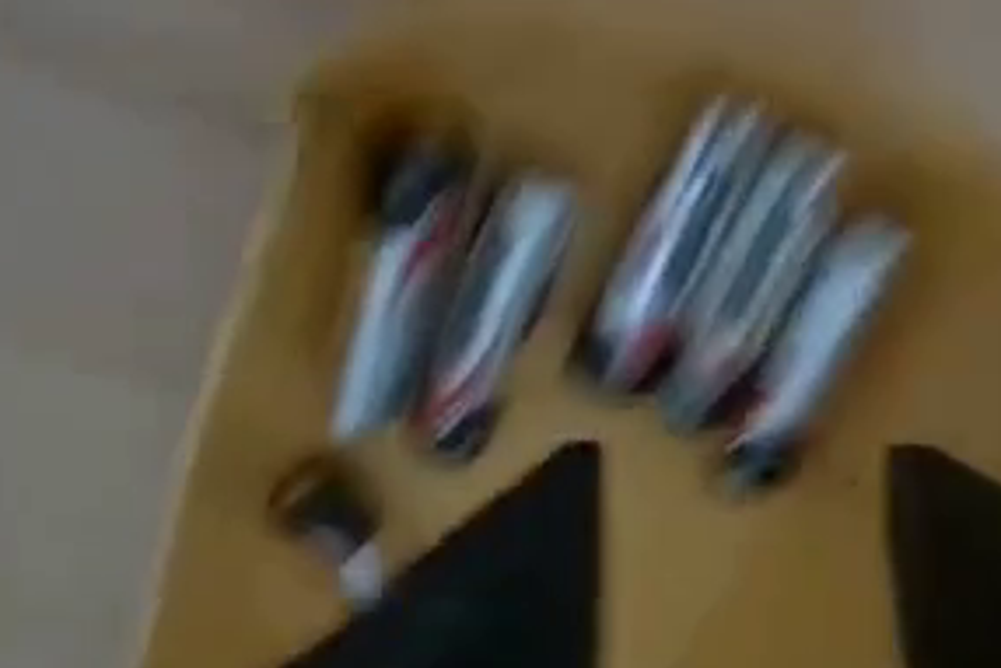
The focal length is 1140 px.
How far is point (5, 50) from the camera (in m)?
0.16
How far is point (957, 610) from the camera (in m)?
0.10
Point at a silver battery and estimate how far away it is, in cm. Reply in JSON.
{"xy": [785, 218], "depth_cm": 17.4}
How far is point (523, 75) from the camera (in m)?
0.17
